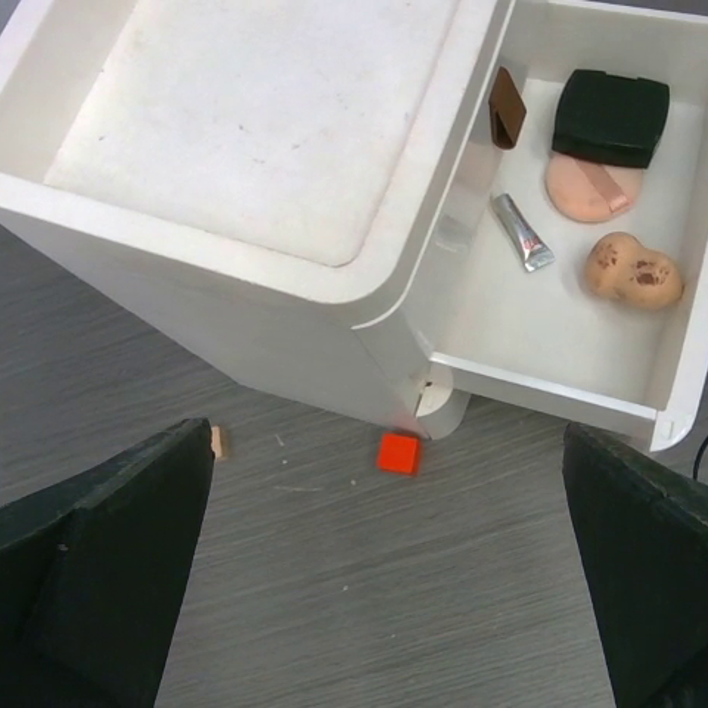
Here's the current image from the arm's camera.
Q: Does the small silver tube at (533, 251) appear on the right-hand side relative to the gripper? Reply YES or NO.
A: YES.
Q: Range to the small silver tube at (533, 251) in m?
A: 0.398 metres.
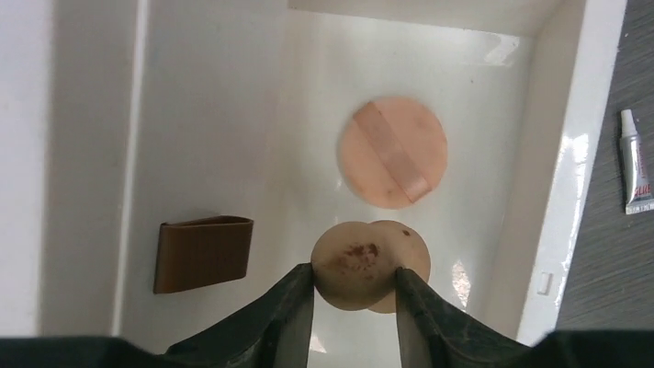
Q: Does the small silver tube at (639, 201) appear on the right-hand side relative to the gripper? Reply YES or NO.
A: YES.
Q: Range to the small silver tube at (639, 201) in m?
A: 0.271 metres.
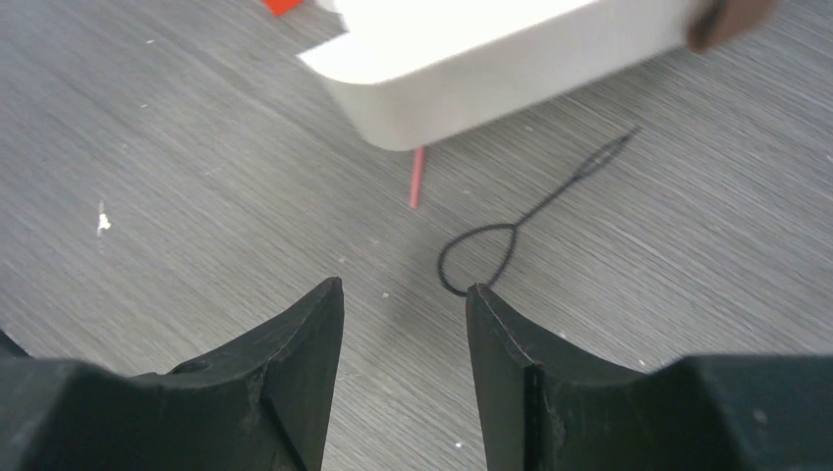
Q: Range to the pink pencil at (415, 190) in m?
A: 0.256 metres.
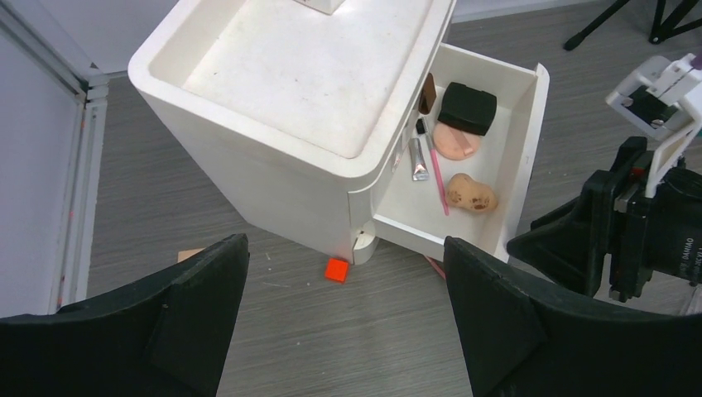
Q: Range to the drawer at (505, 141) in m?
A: 0.449 metres.
